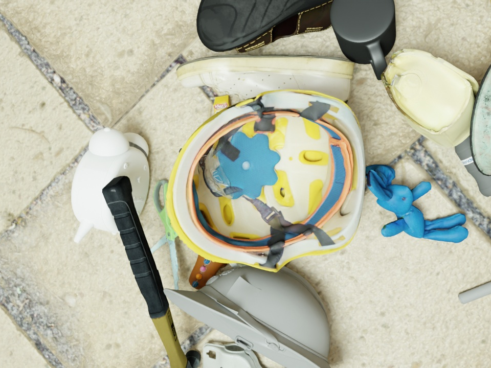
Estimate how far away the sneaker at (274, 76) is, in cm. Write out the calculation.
Edge pixels: (176, 76), (353, 76)
Real span parallel to the image plane ≈ 24.5 cm
Apparent span = 353 - 176 = 177 px
Focal length ≈ 470 px
Distance from the camera = focal length · real span / apparent span = 470 · 24.5 / 177 = 65.1 cm
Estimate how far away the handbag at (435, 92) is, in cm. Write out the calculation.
Edge pixels: (382, 74), (470, 122)
Real span parallel to the image plane ≈ 12.4 cm
Apparent span = √((470 - 382)² + (122 - 74)²) = 100 px
Distance from the camera = focal length · real span / apparent span = 470 · 12.4 / 100 = 58.3 cm
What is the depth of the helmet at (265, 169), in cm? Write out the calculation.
Edge pixels: (168, 184), (364, 184)
Real span parallel to the image plane ≈ 24.2 cm
Apparent span = 364 - 168 = 196 px
Distance from the camera = focal length · real span / apparent span = 470 · 24.2 / 196 = 58.0 cm
